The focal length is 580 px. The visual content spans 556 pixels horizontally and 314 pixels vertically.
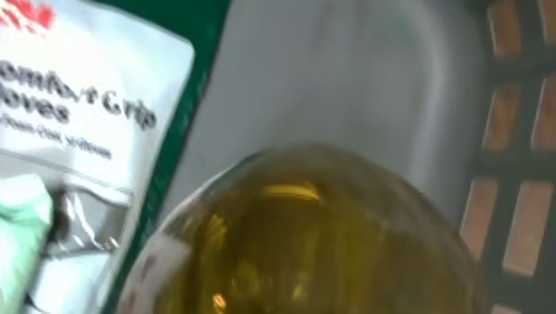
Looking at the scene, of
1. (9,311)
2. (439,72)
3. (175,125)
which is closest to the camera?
(9,311)

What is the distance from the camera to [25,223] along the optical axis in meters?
0.155

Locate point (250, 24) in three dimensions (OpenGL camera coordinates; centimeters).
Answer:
(-0.9, 4.2, -18.8)

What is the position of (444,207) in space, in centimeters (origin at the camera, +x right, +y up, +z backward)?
(5.6, -1.7, -19.2)

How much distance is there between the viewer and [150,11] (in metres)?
0.174

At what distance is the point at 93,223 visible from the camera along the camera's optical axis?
165mm

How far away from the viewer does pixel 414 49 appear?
0.649ft

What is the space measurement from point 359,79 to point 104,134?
0.083 meters

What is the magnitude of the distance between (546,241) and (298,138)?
3.22 inches

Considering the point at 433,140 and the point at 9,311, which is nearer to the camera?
the point at 9,311

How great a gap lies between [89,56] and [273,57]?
0.056 meters

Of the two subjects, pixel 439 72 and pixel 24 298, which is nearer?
pixel 24 298

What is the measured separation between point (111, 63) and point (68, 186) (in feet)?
0.119

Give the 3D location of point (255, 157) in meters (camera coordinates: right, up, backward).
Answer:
(-0.007, 0.000, -0.186)

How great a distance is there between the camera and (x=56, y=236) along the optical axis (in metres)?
0.161

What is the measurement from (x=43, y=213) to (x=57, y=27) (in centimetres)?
5.1

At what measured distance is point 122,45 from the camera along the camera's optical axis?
0.169 metres

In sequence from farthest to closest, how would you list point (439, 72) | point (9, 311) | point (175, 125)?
point (439, 72) > point (175, 125) > point (9, 311)

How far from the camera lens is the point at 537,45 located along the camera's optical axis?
0.166m

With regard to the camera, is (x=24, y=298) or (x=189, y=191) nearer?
(x=24, y=298)

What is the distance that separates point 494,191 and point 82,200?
0.121 m

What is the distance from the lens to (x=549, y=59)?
6.36 inches

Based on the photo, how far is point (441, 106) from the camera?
0.644 feet
